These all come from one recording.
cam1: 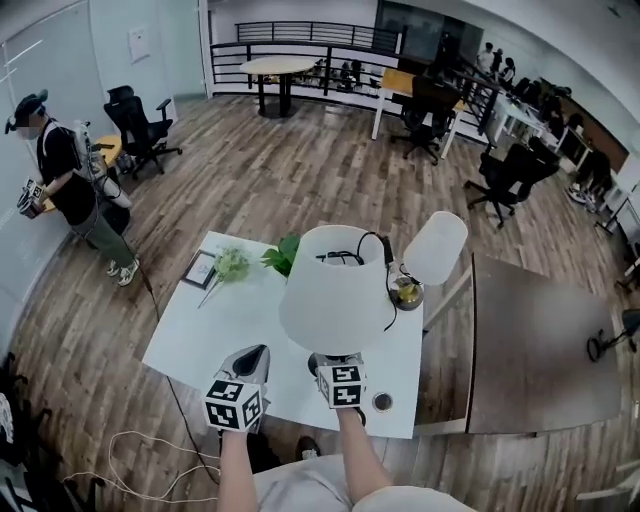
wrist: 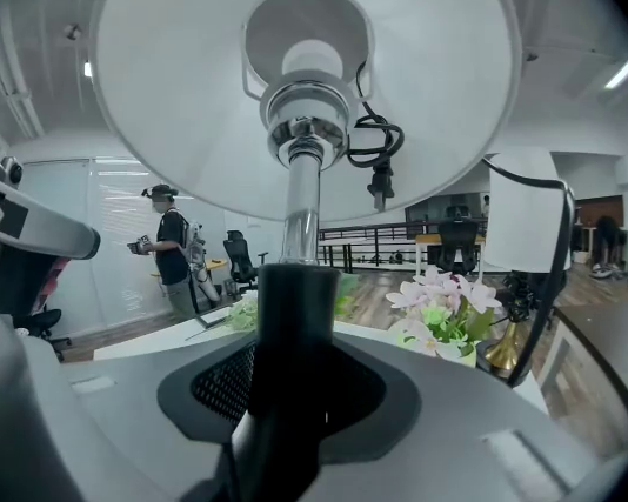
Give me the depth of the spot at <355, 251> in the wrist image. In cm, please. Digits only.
393.9
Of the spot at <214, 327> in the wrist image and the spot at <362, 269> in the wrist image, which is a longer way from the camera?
spot at <362, 269> in the wrist image
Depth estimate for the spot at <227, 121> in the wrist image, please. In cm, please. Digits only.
10.4
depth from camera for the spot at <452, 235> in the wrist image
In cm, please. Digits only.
190.5
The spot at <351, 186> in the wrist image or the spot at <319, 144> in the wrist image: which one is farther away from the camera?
spot at <351, 186> in the wrist image
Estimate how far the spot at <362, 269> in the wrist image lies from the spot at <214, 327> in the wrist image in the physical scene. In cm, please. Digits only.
370.8
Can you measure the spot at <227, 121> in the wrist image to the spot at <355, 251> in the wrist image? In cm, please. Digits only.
396.3
